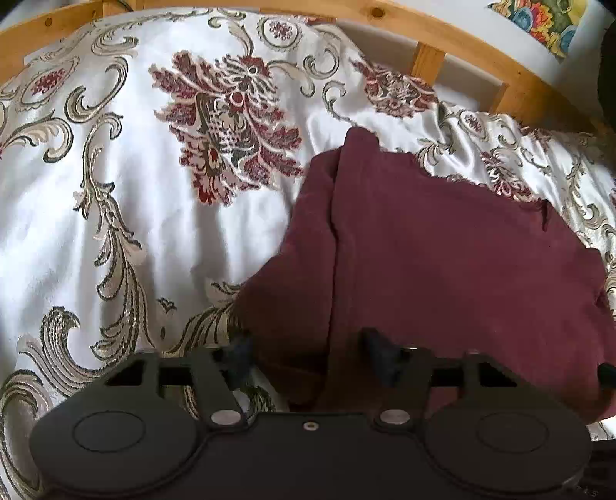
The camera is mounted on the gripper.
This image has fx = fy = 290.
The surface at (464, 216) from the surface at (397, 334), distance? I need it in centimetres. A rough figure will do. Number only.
15
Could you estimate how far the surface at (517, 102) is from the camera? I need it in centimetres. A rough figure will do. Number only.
38
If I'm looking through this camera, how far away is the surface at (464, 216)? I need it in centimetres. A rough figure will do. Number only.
26
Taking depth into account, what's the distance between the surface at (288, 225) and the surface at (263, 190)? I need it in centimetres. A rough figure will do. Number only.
4
